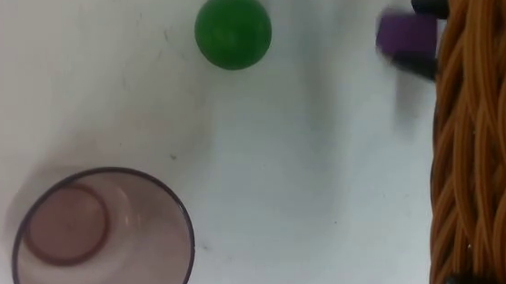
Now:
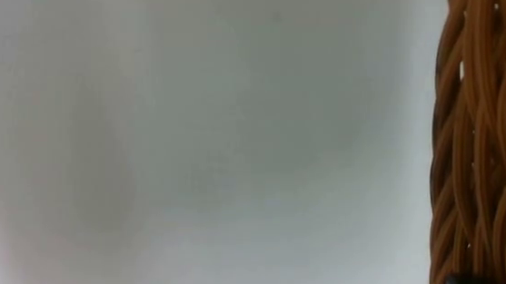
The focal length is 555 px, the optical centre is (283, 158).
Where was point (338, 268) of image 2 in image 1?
out of view
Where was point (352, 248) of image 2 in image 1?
out of view
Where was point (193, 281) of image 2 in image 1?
out of view
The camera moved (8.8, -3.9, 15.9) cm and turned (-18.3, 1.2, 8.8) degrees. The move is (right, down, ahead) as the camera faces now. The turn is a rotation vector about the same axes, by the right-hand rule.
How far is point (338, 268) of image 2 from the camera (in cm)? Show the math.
Match in image 1: out of view, so can't triangulate
Depth by eye ≈ 31.6 cm
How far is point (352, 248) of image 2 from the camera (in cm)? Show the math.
Match in image 1: out of view, so can't triangulate
Depth by eye ≈ 31.9 cm
